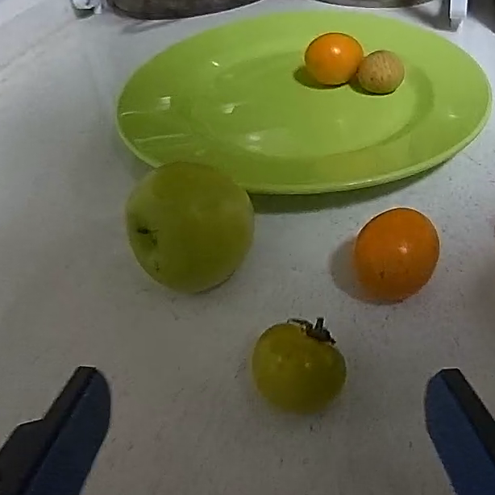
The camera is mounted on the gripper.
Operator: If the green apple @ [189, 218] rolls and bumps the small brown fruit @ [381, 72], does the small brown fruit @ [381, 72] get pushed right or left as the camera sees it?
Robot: right
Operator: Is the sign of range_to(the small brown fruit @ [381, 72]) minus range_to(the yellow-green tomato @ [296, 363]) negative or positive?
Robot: positive
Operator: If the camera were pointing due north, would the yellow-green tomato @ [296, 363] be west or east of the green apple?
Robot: east
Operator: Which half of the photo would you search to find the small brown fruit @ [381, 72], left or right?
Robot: right
